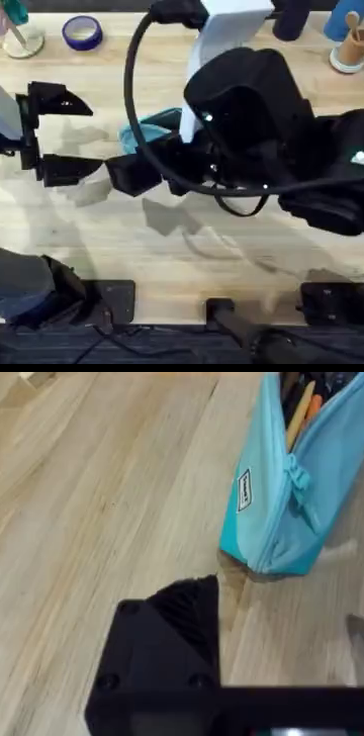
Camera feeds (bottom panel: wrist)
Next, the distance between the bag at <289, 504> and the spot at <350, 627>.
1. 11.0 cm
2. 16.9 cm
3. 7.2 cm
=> 1
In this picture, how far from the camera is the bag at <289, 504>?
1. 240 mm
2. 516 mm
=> 1
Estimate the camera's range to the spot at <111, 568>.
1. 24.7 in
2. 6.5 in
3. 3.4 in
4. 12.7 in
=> 4
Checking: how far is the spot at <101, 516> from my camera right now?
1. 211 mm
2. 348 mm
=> 2
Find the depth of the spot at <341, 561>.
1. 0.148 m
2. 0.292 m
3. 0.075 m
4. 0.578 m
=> 2
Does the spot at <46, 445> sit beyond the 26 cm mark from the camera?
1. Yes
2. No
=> 1
